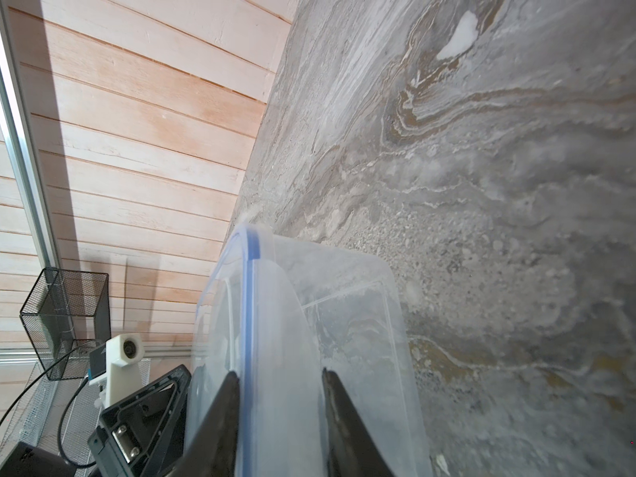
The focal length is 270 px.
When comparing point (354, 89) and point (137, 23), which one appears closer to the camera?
point (354, 89)

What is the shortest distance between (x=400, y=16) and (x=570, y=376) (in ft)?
0.679

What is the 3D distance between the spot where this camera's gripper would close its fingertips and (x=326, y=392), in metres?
0.019

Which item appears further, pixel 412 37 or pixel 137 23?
pixel 137 23

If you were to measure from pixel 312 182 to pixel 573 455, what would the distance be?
9.15 inches

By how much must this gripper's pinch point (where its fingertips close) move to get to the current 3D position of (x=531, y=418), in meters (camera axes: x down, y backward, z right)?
(0.011, -0.014, 0.088)

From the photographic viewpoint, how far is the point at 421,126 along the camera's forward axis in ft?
0.545

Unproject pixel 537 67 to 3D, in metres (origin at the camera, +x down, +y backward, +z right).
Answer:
(-0.064, -0.119, 0.087)

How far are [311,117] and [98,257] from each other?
2.209 ft

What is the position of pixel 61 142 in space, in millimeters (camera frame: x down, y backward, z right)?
(-167, -435, -477)

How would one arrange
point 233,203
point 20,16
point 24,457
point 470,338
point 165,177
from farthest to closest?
point 233,203, point 165,177, point 20,16, point 24,457, point 470,338

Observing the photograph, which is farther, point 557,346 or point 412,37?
point 412,37

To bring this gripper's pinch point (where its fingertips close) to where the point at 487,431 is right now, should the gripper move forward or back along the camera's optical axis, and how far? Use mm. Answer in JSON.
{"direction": "forward", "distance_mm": 25}

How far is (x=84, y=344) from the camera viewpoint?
74.3 centimetres

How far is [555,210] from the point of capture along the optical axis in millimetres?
110

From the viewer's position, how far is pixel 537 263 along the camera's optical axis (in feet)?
0.368

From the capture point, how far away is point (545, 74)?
4.60 inches

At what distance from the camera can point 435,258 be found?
14.8 centimetres

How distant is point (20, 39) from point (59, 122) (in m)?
0.117

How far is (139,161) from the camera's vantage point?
1.633 ft

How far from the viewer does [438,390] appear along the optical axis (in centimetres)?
13.9

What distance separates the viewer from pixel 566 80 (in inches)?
4.38

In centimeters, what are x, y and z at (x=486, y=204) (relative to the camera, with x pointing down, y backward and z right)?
(-1.4, -13.0, 7.4)

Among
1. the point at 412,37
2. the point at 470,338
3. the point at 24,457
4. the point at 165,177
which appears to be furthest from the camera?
the point at 165,177

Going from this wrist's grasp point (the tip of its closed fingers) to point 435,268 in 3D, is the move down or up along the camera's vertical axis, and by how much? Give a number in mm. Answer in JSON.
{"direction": "up", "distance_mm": 35}

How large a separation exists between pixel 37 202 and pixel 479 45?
27.15 inches

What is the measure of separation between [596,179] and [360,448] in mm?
111
